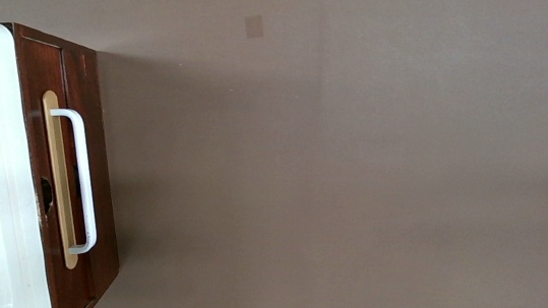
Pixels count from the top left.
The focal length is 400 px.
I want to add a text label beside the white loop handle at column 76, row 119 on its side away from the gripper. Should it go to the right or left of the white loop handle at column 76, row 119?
left

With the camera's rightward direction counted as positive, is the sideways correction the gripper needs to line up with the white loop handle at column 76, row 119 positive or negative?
negative

